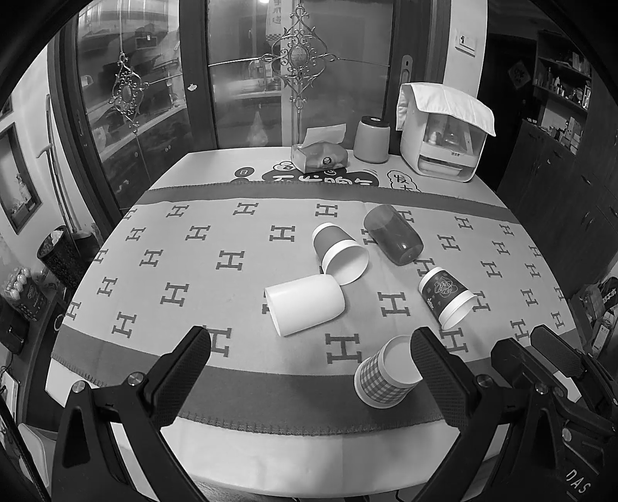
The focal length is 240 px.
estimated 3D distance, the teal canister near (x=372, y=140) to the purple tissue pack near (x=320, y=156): 18.1 centimeters
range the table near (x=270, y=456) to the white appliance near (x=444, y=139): 81.9 centimeters
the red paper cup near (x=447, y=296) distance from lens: 28.6 centimeters
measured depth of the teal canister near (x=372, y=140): 62.1 centimeters
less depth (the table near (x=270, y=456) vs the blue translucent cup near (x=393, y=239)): the table
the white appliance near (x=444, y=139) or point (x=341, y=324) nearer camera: point (x=341, y=324)
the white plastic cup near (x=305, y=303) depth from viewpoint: 28.3 centimeters
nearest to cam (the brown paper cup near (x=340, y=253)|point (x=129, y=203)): the brown paper cup near (x=340, y=253)
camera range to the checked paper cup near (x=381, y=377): 20.4 centimeters
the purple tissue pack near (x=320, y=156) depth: 58.9 centimeters
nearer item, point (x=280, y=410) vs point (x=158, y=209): point (x=280, y=410)
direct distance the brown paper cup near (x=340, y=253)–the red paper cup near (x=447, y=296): 16.6 centimeters
